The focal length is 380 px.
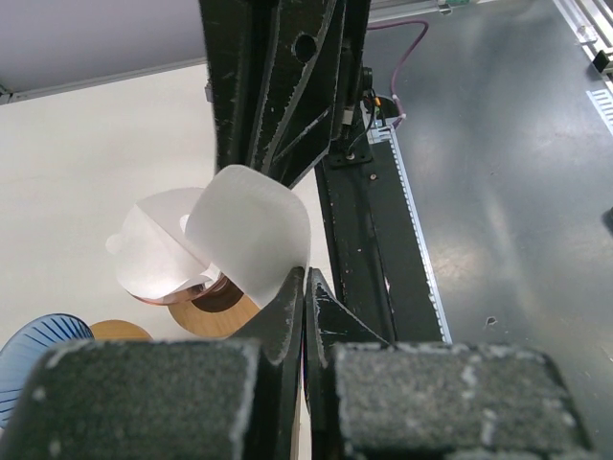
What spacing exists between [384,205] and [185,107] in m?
0.44

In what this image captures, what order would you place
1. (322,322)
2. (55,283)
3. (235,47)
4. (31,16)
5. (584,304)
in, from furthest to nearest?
(31,16) > (55,283) > (584,304) > (235,47) > (322,322)

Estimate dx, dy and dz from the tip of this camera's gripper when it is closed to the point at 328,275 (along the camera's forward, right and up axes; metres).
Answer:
(0.404, 0.029, -0.045)

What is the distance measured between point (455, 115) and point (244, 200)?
608 millimetres

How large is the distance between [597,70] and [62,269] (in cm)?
97.9

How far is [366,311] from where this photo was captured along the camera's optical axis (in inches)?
20.52

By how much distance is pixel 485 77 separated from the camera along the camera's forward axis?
678mm

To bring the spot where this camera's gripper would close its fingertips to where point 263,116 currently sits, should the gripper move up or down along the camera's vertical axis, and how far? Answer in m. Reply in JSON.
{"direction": "up", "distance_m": 0.062}

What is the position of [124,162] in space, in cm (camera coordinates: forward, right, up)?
(69.5, -34.7, 13.2)

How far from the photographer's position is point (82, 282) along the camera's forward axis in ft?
1.96

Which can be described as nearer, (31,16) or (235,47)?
(235,47)

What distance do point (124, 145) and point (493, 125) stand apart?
0.67 m

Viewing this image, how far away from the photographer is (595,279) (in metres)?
0.50

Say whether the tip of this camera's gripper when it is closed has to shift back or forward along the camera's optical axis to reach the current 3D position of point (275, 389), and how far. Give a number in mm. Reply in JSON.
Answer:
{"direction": "back", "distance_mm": 101}

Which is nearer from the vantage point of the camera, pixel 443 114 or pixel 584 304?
pixel 584 304

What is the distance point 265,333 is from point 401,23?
84.1cm

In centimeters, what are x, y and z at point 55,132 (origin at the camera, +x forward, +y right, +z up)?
(75.3, -51.8, 20.3)

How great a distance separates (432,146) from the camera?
626mm

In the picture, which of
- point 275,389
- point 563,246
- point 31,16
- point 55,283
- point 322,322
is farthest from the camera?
point 31,16

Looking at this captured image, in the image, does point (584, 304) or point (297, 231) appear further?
point (584, 304)

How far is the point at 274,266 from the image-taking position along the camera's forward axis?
0.15m

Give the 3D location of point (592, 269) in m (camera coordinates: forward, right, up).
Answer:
(0.507, 0.387, -0.051)

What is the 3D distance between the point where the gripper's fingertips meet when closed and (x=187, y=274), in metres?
0.25

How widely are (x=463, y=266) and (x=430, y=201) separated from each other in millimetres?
113

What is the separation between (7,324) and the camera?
580mm

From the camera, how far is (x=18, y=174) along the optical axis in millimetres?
715

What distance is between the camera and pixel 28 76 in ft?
2.79
